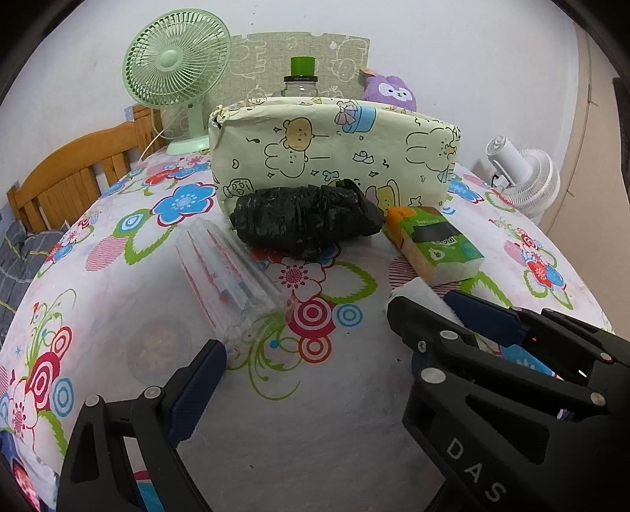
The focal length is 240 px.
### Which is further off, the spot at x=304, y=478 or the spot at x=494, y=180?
The spot at x=494, y=180.

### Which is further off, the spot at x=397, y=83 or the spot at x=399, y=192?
The spot at x=397, y=83.

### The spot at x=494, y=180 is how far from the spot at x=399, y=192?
65.9cm.

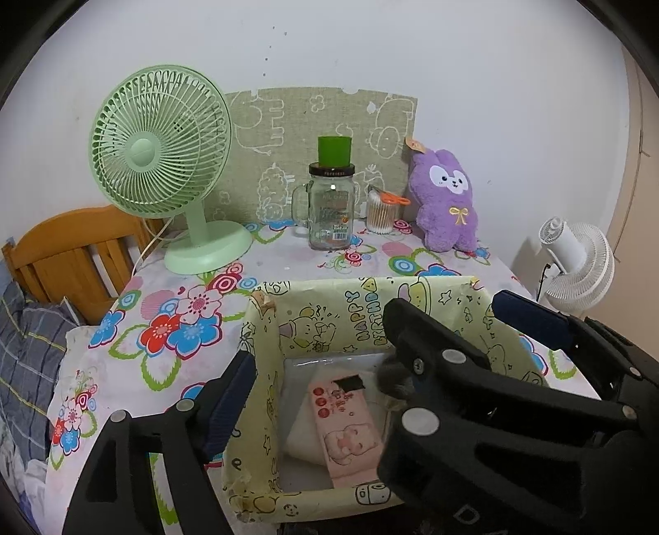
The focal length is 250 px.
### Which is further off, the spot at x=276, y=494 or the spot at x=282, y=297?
The spot at x=282, y=297.

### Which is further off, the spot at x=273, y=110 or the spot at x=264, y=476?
The spot at x=273, y=110.

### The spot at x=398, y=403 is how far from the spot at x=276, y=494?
12.5cm.

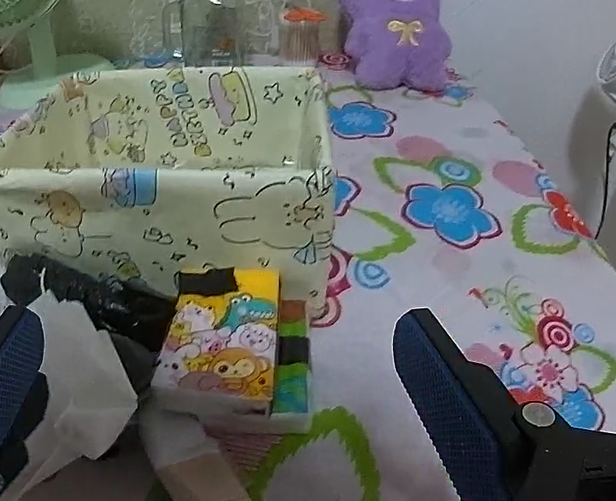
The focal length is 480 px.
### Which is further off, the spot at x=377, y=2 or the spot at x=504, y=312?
The spot at x=377, y=2.

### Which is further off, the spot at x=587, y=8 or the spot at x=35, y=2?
The spot at x=587, y=8.

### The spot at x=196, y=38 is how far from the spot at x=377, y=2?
22.5cm.

